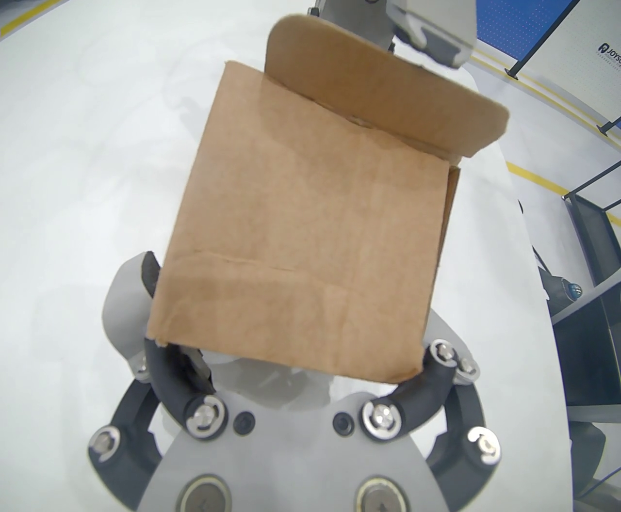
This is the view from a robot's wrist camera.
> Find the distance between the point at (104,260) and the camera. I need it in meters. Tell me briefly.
Along the camera's viewing axis, the point at (104,260) is 0.128 m out.
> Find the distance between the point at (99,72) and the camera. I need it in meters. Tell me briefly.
Along the camera's viewing axis, the point at (99,72) is 0.182 m out.
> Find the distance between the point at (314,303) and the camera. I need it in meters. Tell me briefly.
Along the camera's viewing axis, the point at (314,303) is 0.072 m out.
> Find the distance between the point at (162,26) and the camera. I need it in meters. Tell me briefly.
Along the camera's viewing axis, the point at (162,26) is 0.228 m out.
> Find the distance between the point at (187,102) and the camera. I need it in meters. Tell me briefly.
Along the camera's viewing axis, the point at (187,102) is 0.192 m out.
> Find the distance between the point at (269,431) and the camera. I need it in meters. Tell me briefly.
Along the camera's viewing axis, the point at (269,431) is 0.059 m out.
